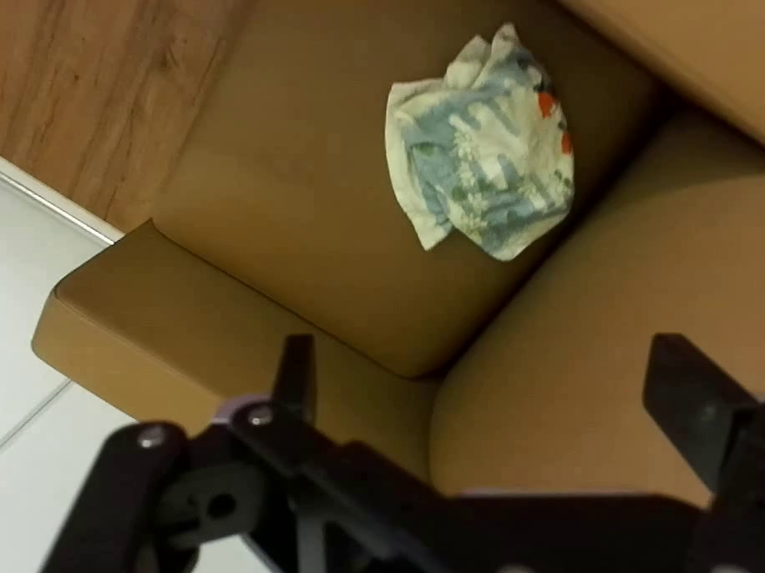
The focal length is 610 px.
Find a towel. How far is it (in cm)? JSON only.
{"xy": [480, 159], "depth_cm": 73.7}
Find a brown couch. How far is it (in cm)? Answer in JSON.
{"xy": [725, 243], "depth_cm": 55.7}
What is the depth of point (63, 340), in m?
0.731
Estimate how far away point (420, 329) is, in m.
0.916
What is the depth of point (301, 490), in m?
0.095
